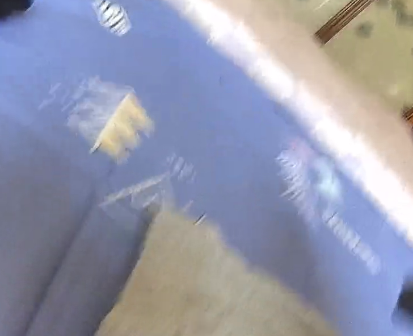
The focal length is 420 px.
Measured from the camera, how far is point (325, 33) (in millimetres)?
2140

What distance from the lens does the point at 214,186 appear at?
454mm

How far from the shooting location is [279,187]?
59.0 centimetres

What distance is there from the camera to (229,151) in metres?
0.547

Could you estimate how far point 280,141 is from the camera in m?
0.744

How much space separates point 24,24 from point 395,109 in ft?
7.361

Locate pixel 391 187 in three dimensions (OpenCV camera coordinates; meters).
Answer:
(0.449, 0.032, 0.956)

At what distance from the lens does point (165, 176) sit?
399 millimetres

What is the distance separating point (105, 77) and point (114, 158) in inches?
5.35

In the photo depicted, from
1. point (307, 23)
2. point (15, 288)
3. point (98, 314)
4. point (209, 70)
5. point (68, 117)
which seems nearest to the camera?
point (15, 288)

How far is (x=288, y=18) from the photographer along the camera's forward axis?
1.481 m

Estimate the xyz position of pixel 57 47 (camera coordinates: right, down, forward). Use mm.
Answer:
(-156, -136, 424)

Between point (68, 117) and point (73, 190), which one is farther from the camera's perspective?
point (68, 117)

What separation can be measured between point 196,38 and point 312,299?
1.875ft

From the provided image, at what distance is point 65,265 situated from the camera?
0.793ft

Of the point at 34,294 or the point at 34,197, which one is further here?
the point at 34,197

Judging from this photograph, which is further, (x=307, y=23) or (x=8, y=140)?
(x=307, y=23)

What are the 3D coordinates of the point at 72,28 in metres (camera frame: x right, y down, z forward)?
(-0.157, -0.176, 0.479)

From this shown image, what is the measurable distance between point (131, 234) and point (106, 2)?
452 mm

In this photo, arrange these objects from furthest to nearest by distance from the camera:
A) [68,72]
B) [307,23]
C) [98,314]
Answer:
[307,23] → [68,72] → [98,314]

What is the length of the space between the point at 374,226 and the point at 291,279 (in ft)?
1.705

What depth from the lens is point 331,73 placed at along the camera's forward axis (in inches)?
51.37

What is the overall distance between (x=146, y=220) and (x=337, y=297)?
0.296m
